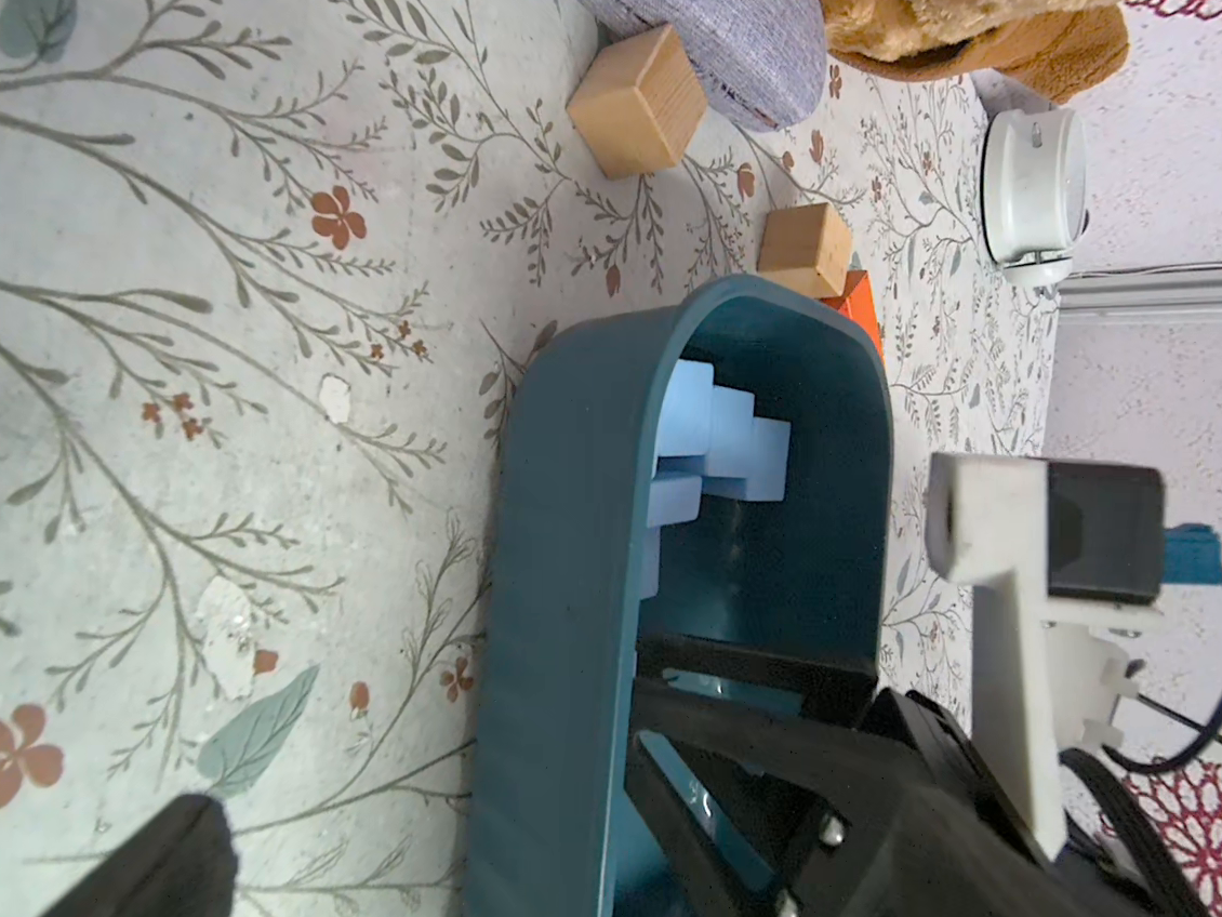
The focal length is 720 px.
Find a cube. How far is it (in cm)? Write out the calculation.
Pixel: (639, 103)
Edge pixels: (610, 46), (666, 168)
Apparent span = sqrt((666 - 610)^2 + (168 - 46)^2) = 134 px
Actual span: about 4.1 cm
Depth = focal length * actual span / apparent span = 720 * 4.1 / 134 = 22.0 cm
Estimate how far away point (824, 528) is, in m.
0.28
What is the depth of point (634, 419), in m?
0.17
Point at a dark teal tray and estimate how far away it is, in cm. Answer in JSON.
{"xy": [783, 562], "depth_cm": 29.2}
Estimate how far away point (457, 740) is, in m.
0.22
